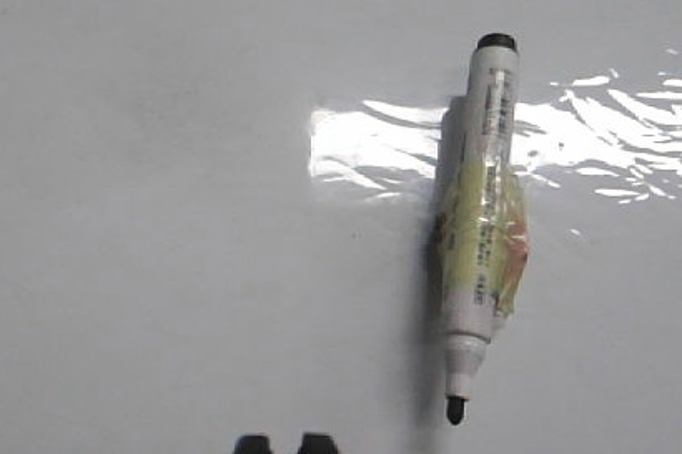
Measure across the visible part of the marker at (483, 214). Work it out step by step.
Physical size ~ 10.6 cm
Opposite edges: (483, 37), (483, 360)
Apparent size = 360 - 37 = 323 px
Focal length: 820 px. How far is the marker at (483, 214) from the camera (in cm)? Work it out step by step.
Distance from the camera = focal length * physical size / apparent size = 820 * 10.6 / 323 = 26.9 cm
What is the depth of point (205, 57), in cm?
28.8
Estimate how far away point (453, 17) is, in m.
0.299
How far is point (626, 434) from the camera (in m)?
0.257
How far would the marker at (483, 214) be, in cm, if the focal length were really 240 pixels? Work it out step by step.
Distance from the camera = focal length * physical size / apparent size = 240 * 10.6 / 323 = 7.9 cm
